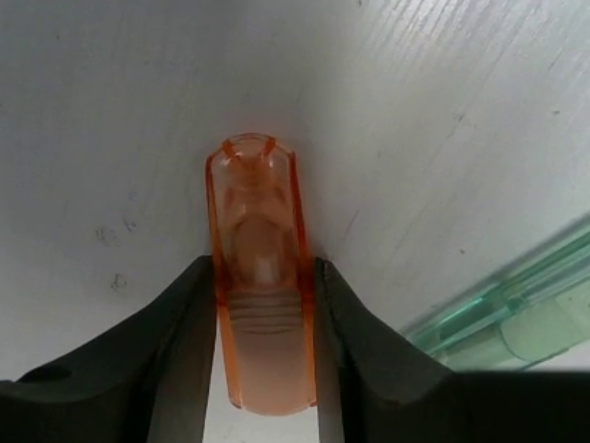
Query: Say the depth of the surface at [558, 352].
Result: Looking through the camera, the surface at [558, 352] is about 147 mm away.
Query: Quick one: depth of the surface at [535, 393]?
Result: The image puts the surface at [535, 393] at a depth of 34 mm.
Query: Distance between the surface at [126, 22] and the surface at [558, 352] please
Result: Between the surface at [126, 22] and the surface at [558, 352], the distance is 132 mm.
Query: Depth reading at the surface at [440, 234]?
Result: In this image, the depth of the surface at [440, 234] is roughly 141 mm.
